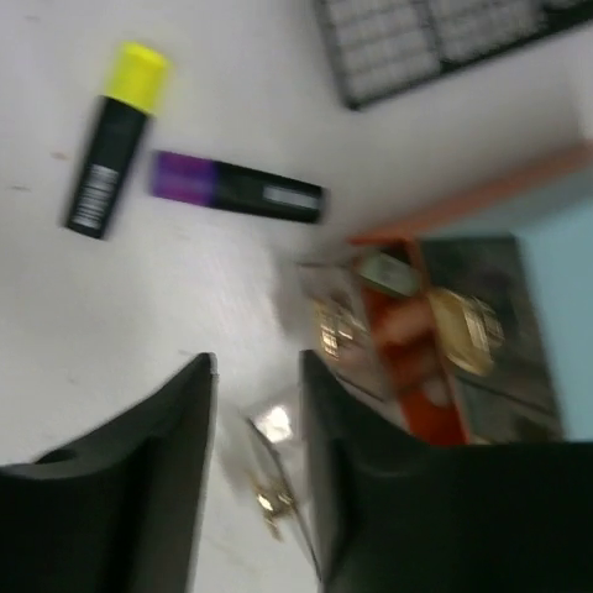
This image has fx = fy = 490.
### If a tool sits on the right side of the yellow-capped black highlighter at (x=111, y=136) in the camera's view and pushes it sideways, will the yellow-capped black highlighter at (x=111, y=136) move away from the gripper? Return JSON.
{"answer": "yes"}

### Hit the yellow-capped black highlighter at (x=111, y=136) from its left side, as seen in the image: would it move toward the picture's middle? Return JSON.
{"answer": "yes"}

